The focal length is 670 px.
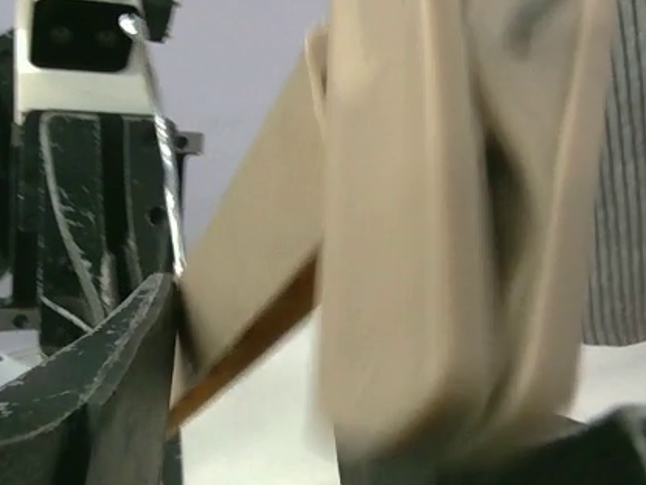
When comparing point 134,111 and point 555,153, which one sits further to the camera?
point 134,111

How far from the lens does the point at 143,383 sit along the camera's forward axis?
98 millimetres

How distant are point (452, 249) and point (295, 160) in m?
0.04

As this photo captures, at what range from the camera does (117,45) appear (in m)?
0.27

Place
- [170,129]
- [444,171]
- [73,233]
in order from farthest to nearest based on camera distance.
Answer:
[170,129], [73,233], [444,171]

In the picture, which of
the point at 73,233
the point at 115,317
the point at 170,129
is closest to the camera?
the point at 115,317

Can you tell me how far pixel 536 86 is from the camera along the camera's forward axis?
6.5 cm

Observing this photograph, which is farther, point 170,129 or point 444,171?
point 170,129

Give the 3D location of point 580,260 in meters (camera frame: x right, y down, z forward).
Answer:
(0.021, 0.001, 0.058)

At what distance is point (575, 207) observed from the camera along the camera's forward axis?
59 mm

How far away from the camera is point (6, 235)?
0.35 m

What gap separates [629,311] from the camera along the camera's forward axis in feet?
1.35

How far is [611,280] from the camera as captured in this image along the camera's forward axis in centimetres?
40.2

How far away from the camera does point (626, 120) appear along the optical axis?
1.158 feet

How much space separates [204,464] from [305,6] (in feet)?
1.61

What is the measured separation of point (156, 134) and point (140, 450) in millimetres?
195

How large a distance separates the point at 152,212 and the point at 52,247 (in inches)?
1.67

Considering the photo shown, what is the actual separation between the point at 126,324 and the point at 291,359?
2.116 feet

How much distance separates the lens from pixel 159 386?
0.11m

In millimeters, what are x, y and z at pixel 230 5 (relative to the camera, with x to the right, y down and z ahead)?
(-102, -260, 720)

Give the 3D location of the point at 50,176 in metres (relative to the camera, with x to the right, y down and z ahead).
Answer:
(-0.105, -0.025, 0.249)

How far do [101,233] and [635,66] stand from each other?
26.3 centimetres

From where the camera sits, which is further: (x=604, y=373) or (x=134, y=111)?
(x=604, y=373)
